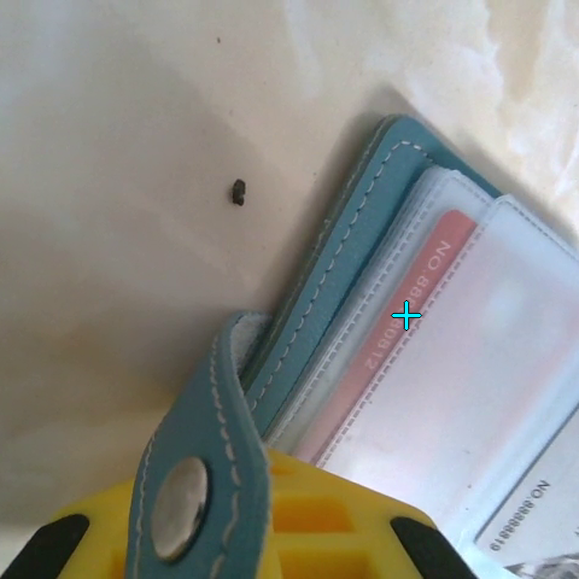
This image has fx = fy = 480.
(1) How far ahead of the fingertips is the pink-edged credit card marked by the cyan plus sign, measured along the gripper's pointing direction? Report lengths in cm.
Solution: About 1.0 cm
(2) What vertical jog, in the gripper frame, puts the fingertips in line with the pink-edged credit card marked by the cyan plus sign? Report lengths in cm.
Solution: 2.9 cm up
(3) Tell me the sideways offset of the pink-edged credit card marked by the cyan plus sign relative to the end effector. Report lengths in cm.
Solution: 3.2 cm to the right
